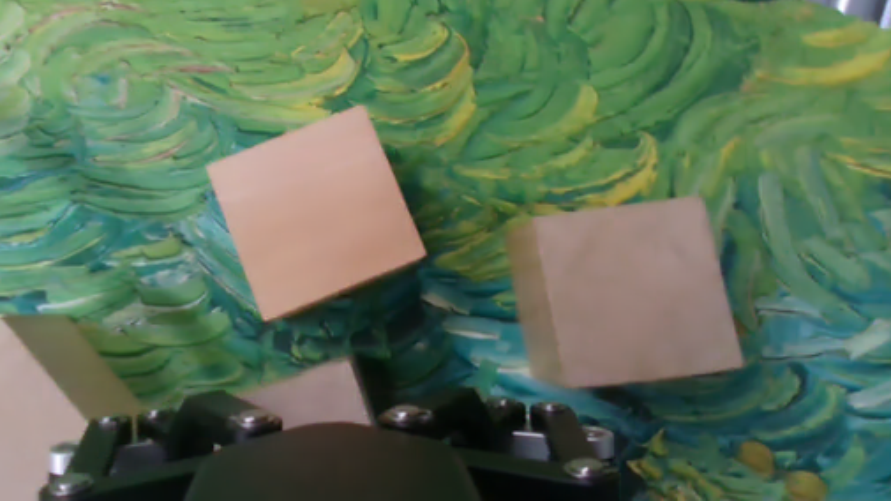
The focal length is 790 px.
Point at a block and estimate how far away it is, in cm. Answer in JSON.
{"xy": [627, 321], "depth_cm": 26.1}
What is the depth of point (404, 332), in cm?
31.9
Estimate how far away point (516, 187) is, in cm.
32.8
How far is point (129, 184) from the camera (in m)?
0.333
